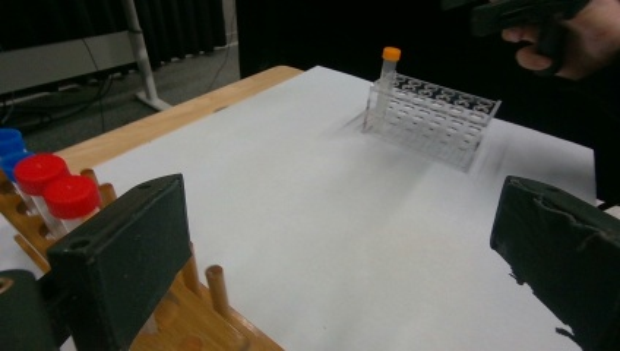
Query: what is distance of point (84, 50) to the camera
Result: 142.1 centimeters
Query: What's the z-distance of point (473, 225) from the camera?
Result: 33.0 centimeters
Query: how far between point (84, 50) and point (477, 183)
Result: 170.1 centimeters
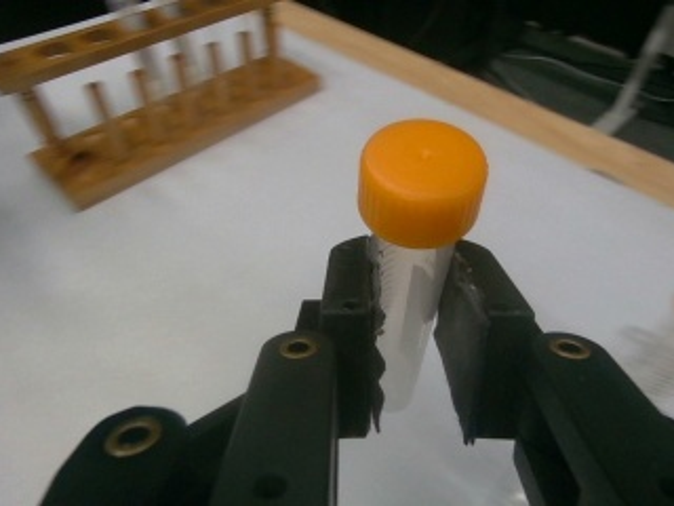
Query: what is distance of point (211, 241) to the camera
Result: 31.1 centimeters
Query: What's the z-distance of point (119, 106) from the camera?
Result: 41.7 centimeters
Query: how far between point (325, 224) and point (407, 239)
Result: 25.8 centimeters
